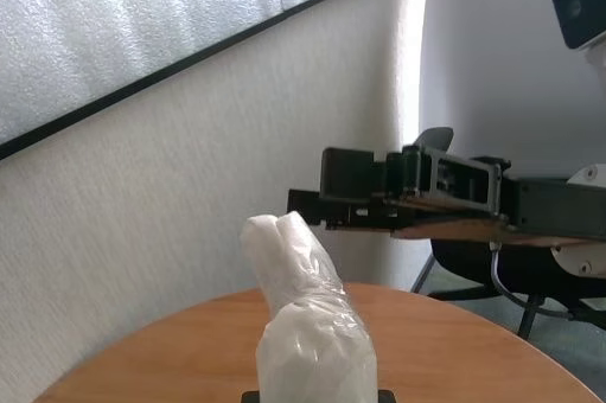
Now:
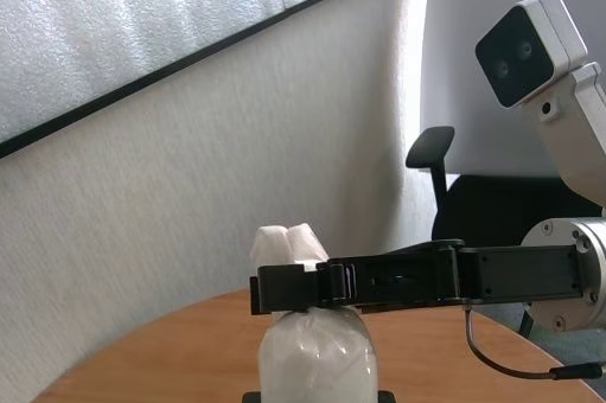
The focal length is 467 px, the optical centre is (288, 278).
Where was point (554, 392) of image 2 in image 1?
[554, 395]
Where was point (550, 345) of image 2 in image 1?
[550, 345]
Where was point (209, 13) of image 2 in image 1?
[207, 15]
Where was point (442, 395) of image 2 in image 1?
[442, 397]
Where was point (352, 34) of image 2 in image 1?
[351, 36]
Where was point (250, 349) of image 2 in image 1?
[249, 351]
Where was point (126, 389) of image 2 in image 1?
[124, 392]
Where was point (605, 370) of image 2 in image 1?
moved
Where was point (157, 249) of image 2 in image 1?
[155, 251]
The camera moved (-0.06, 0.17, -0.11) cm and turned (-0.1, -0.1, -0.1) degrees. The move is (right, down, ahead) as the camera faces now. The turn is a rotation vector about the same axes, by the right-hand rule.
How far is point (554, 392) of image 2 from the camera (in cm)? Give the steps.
In image 1: (554, 395)
Lens distortion: small
Corrected for the turn = (554, 395) rotated by (0.1, 0.1, 0.1) degrees = (555, 395)
Parallax in y = 395 - 392 = 3 px, too small to triangulate
Depth ≈ 37.8 cm
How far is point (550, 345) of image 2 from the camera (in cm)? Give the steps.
In image 1: (550, 345)
Lens distortion: small
Corrected for the turn = (550, 345) rotated by (0.1, 0.1, 0.1) degrees = (551, 345)
Parallax in x = 551 - 550 = 1 px, too small to triangulate
Depth ≈ 139.3 cm
